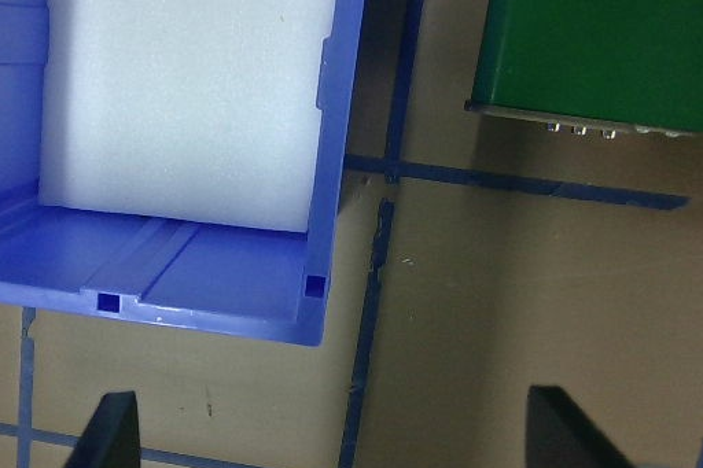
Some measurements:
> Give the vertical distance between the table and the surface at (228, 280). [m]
0.100
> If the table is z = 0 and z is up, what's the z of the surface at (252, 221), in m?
0.035
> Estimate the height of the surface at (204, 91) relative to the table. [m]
0.031
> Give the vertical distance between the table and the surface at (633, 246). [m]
0.000
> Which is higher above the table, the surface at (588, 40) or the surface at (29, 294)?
surface at (29, 294)
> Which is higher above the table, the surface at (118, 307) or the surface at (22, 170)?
surface at (118, 307)
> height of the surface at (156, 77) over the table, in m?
0.031
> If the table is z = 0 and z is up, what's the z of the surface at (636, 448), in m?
0.000
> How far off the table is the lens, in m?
0.406
